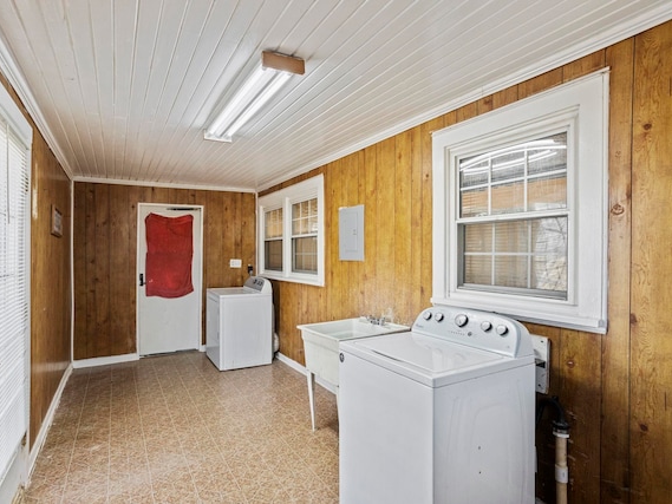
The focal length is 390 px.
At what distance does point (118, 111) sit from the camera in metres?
2.61

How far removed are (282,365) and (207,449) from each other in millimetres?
2055

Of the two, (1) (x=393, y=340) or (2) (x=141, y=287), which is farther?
(2) (x=141, y=287)

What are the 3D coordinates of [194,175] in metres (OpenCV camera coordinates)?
(-1.76, -0.95, 4.78)

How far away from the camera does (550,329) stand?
6.76 feet

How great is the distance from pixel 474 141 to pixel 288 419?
258cm

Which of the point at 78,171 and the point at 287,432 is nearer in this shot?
the point at 287,432

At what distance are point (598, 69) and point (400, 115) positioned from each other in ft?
3.99

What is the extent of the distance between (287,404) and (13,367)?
2.18 meters

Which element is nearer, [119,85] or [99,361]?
[119,85]

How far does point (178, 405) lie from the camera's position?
354cm

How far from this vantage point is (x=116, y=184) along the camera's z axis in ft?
16.4

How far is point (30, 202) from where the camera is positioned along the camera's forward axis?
7.61 ft

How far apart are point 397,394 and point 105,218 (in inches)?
184

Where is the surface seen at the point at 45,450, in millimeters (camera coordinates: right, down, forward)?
(-2065, 1410, 2691)

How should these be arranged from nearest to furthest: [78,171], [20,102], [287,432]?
[20,102] → [287,432] → [78,171]

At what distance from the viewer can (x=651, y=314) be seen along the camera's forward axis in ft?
5.57

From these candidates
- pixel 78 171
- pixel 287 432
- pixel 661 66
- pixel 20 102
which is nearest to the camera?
pixel 661 66

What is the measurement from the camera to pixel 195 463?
2.59 metres

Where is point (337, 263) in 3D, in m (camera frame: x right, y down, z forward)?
(0.01, 0.12, 3.83)

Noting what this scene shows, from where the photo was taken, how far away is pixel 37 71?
2022 millimetres

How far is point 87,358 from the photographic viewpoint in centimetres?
479

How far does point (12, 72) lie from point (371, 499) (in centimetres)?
278
